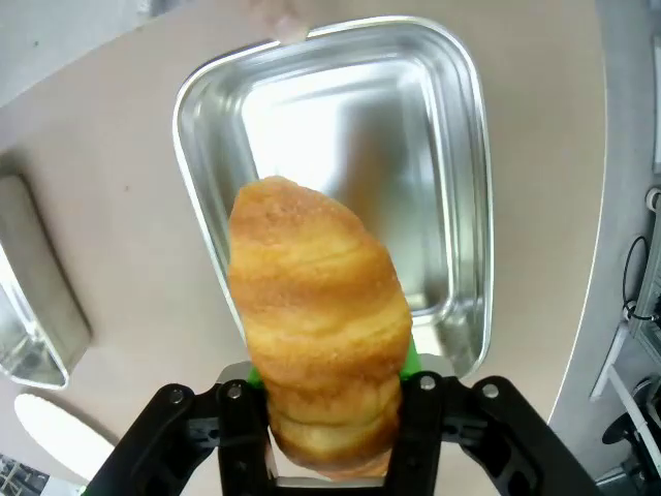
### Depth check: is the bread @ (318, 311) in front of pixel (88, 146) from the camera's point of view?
Yes.

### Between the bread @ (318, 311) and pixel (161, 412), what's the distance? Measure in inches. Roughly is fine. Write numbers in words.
Two inches.

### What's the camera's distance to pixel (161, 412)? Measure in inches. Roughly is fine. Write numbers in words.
Four inches.

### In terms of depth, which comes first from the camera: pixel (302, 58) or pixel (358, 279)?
Pixel (358, 279).

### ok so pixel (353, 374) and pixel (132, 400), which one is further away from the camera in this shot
Pixel (132, 400).

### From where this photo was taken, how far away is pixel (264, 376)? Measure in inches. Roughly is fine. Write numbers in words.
Four inches.

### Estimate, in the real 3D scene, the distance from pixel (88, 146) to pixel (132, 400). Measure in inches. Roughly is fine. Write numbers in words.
Ten inches.

